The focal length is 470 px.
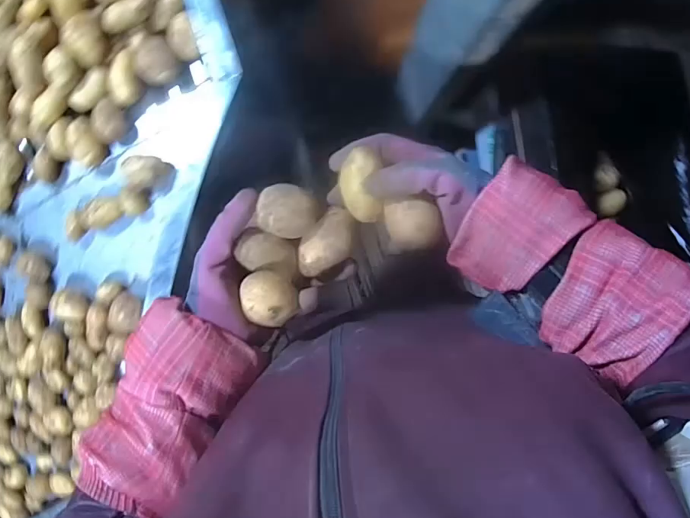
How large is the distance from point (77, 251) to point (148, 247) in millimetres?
97

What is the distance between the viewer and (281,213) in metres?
0.352

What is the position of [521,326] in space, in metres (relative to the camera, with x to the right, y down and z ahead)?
(0.131, 0.051, 0.331)

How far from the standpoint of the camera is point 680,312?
250 mm

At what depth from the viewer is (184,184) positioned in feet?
1.386

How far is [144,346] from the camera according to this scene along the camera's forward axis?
327 mm

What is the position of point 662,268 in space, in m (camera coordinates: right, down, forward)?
(0.223, 0.006, 0.277)

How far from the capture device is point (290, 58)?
1009 mm

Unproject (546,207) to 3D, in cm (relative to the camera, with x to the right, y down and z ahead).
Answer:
(14.3, -3.8, 31.1)

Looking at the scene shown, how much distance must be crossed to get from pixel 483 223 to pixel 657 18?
4.865 feet

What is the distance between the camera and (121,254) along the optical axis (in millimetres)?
488

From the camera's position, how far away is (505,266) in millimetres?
329

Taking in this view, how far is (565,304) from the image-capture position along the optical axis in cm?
30.1

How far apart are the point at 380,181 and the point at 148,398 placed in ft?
0.776

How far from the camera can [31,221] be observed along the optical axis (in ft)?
1.557
